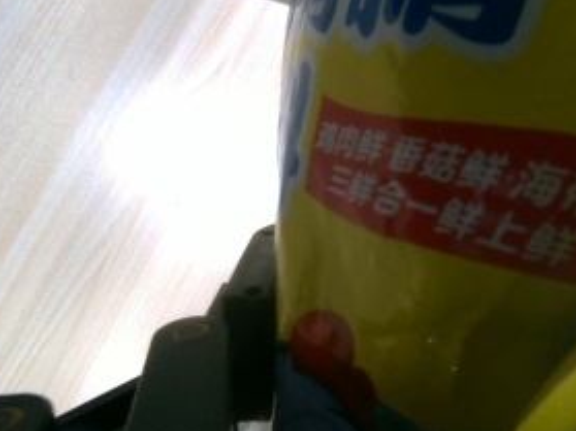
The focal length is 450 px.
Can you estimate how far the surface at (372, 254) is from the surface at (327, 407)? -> 2.5 centimeters
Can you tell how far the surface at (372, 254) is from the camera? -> 5.6 centimeters
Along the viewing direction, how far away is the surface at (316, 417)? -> 6.6 centimeters
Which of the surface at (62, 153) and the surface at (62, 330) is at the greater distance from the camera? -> the surface at (62, 330)
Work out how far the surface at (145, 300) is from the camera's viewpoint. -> 33.3 centimeters
